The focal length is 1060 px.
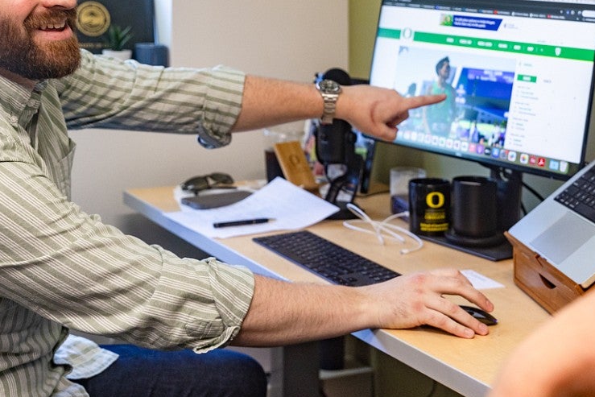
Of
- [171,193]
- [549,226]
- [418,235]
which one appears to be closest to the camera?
[549,226]

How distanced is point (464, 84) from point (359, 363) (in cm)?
110

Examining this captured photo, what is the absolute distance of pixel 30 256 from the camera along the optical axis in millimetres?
1469

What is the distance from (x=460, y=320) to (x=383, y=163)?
4.37ft

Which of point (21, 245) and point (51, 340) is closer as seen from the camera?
point (21, 245)

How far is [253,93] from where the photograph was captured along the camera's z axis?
2227 mm

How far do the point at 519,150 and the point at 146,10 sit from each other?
4.24ft

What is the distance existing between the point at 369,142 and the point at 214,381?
86cm

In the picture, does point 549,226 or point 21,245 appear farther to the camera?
point 549,226

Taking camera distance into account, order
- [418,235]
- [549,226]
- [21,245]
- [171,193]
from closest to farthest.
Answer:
[21,245]
[549,226]
[418,235]
[171,193]

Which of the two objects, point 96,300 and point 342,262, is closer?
point 96,300

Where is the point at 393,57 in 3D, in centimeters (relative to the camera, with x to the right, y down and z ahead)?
(22, -32, 239)

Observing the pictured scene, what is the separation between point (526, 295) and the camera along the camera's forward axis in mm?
1760

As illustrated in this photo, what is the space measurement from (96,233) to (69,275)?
0.07m

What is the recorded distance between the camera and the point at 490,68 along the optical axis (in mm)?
2098

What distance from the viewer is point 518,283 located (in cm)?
180

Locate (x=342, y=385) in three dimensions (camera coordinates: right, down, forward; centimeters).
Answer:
(12, 51, 286)

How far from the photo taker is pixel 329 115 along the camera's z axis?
7.43 ft

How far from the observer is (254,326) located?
1576 millimetres

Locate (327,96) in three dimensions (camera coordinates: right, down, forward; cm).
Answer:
(6, -22, 224)

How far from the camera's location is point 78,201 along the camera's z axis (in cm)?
280

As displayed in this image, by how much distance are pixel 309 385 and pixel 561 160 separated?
2.16 ft

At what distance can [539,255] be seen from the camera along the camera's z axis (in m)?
1.68
